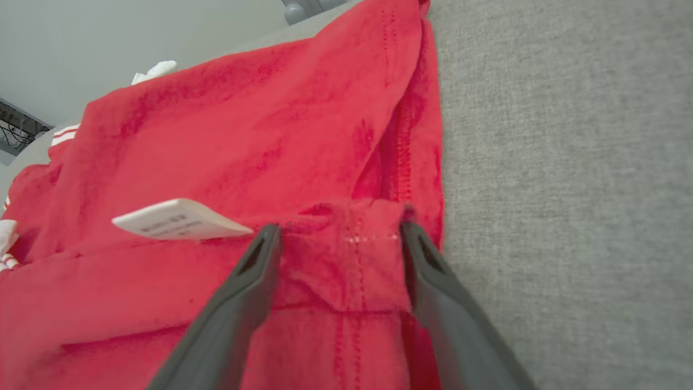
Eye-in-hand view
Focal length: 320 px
> Please tell me the depth of the spot at pixel <28, 231> as seen from the camera. Give it in cm.
about 24.5 cm
> What's the depth of the spot at pixel <648, 295> in this frame (cm)?
about 8.1 cm
> What distance separates the spot at pixel <268, 268> from the spot at pixel <332, 49> (cm)?
about 12.8 cm
> Is the spot at pixel <117, 320> nearer than 20 cm to the camera or not? (yes/no)
yes
> What distance is the spot at pixel <332, 49> from the camera at (cm)?
about 17.1 cm
> How far from the camera would you say the spot at pixel <297, 85> is (cm)?
about 17.3 cm
> Looking at this photo, what's the depth of the spot at pixel <268, 268> (cm)?
about 9.0 cm
> Does the gap between the lens and the spot at pixel <548, 327> exceed 5 cm? (yes/no)
yes
